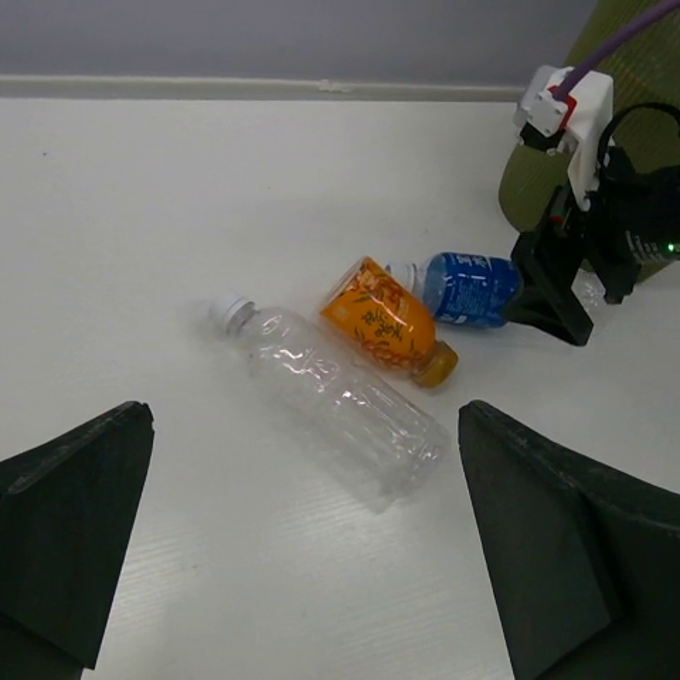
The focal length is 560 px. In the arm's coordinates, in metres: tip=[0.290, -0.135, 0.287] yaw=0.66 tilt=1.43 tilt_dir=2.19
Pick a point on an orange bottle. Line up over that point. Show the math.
Orange bottle: pixel (369, 308)
Spot straight below the gripper: (229, 570)
Error right in the image ≈ 0.089 m
Error up in the image ≈ 0.187 m
Image right, in the arm's axes = (cos(yaw), sin(yaw)) = (cos(0.66), sin(0.66)) = (0.790, 0.613)
Image up, in the arm's axes = (-sin(yaw), cos(yaw)) = (-0.613, 0.790)
Move = error right × image right + error up × image up = 0.089 × (0.790, 0.613) + 0.187 × (-0.613, 0.790) = (-0.044, 0.202) m
Target = tip + move = (0.290, -0.135) + (-0.044, 0.202) = (0.246, 0.067) m
Distance to move = √((-0.044)² + 0.202²) = 0.207 m
Already lined up (within 0.02 m)? 0.207 ≥ 0.02, so no
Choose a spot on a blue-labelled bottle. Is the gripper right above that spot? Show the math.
Blue-labelled bottle: pixel (462, 289)
Spot straight below the gripper: (229, 570)
Error right in the image ≈ 0.178 m
Error up in the image ≈ 0.224 m
Image right, in the arm's axes = (cos(yaw), sin(yaw)) = (cos(0.66), sin(0.66)) = (0.790, 0.613)
Image up, in the arm's axes = (-sin(yaw), cos(yaw)) = (-0.613, 0.790)
Move = error right × image right + error up × image up = 0.178 × (0.790, 0.613) + 0.224 × (-0.613, 0.790) = (0.003, 0.286) m
Target = tip + move = (0.290, -0.135) + (0.003, 0.286) = (0.293, 0.151) m
Distance to move = √(0.003² + 0.286²) = 0.286 m
Lined up (within 0.02 m)? 0.286 ≥ 0.02, so no
